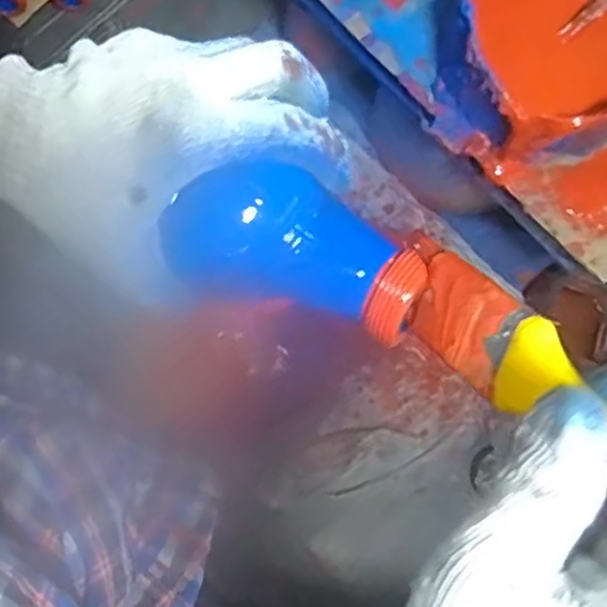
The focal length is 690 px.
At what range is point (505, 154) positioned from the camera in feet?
1.761

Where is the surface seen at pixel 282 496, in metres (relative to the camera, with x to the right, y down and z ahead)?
(-0.023, 0.195, 0.703)

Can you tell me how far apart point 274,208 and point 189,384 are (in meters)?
0.470

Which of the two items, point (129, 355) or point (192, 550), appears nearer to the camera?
point (192, 550)

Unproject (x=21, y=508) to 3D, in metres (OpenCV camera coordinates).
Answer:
(-0.141, 0.102, 0.333)

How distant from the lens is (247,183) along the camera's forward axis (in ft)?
0.968

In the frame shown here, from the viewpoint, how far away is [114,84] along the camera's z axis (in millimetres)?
262

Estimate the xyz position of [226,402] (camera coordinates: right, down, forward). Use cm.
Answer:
(-8.4, 10.6, 73.9)

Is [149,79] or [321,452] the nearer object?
[149,79]

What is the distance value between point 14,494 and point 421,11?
46.8 centimetres

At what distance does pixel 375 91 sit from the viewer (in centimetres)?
75.5

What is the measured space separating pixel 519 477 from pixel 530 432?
0.013 meters

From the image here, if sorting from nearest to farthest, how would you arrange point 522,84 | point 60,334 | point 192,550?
point 192,550, point 522,84, point 60,334

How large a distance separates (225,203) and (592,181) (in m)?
0.366

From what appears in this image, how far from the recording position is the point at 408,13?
56.7cm

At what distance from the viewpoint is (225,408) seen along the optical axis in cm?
73.8

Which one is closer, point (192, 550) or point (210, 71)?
point (210, 71)

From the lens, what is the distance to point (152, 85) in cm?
26.0

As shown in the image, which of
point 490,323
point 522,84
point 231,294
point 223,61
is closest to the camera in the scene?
point 490,323

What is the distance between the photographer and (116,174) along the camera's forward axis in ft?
0.864

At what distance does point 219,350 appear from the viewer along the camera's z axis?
74.7 cm

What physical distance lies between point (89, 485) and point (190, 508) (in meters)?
0.096

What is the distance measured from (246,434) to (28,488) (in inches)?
15.96
